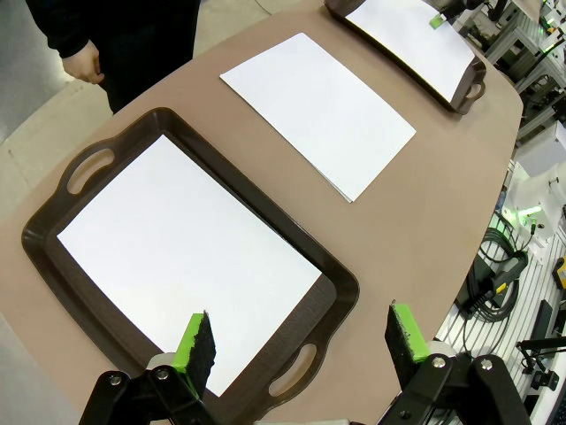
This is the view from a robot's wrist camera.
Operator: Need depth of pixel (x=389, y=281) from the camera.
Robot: Roughly 45.1 centimeters from the viewpoint.
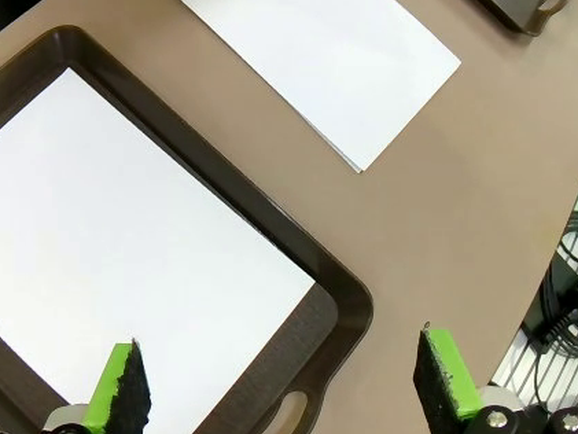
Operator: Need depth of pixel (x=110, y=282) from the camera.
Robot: Roughly 37.9 centimeters from the viewpoint.
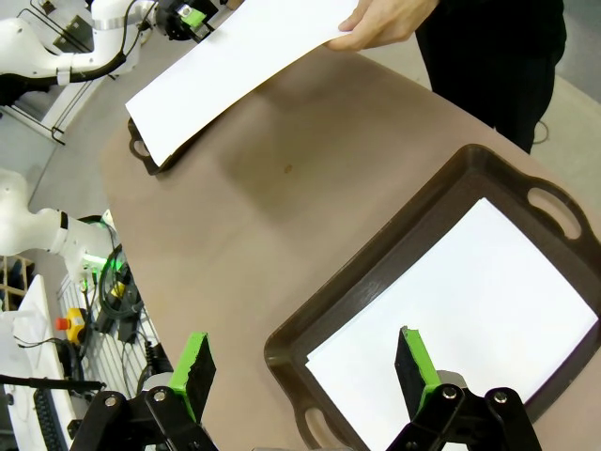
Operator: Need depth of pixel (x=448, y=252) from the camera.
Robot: Roughly 37.6 centimeters from the viewpoint.
